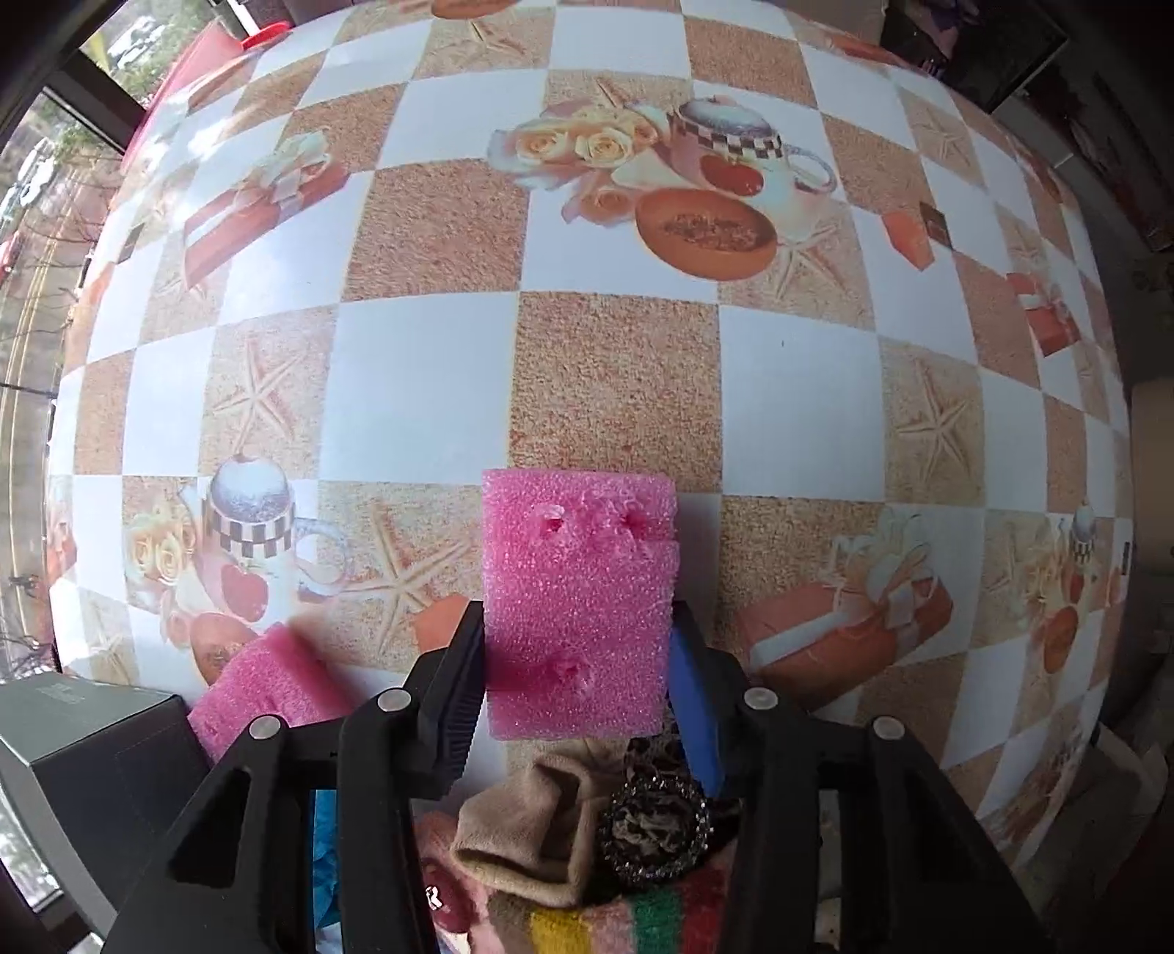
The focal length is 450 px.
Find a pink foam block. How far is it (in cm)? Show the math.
Position in the image: (579, 587)
Edges: (484, 604), (671, 604)
Apparent size = 671 − 484 = 187 px
Physical size ≈ 4.4 cm
Distance from the camera = focal length × physical size ÷ apparent size = 450 × 4.4 ÷ 187 = 10.6 cm
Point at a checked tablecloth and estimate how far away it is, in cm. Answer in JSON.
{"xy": [412, 410], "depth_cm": 13.3}
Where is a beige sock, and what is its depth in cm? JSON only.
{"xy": [529, 829], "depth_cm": 10.1}
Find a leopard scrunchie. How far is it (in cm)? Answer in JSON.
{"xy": [652, 821], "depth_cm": 9.7}
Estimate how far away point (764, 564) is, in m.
0.133
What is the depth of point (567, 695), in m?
0.102
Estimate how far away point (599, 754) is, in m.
0.132
